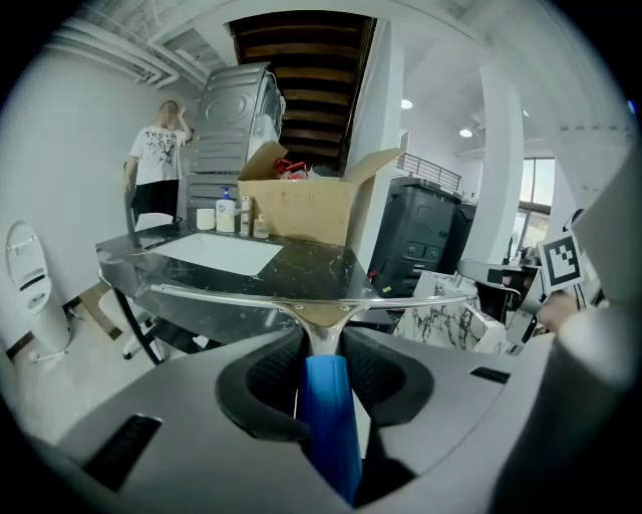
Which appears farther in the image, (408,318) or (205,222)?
(408,318)

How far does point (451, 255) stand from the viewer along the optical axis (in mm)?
1102

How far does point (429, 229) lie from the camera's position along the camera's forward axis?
0.982m

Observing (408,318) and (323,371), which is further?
(408,318)

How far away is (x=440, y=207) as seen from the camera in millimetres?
934

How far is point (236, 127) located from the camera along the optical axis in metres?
0.732

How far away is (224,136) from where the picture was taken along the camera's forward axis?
2.440 feet

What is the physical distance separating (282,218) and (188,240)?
41.7cm

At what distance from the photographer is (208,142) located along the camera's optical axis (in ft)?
2.452

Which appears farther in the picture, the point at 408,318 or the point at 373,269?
the point at 373,269

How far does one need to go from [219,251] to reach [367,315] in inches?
18.63

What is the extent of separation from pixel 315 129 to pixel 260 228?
2114 millimetres

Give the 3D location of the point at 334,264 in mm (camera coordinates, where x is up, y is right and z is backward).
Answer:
(-27, 41, -484)

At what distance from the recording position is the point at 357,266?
502 millimetres

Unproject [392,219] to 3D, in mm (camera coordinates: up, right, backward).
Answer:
(277, 534, -1064)

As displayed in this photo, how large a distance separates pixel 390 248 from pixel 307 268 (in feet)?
2.843

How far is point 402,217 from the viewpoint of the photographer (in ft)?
3.275

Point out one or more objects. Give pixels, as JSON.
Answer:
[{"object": "blue handle", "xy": [330, 427]}, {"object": "bar", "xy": [241, 299]}]
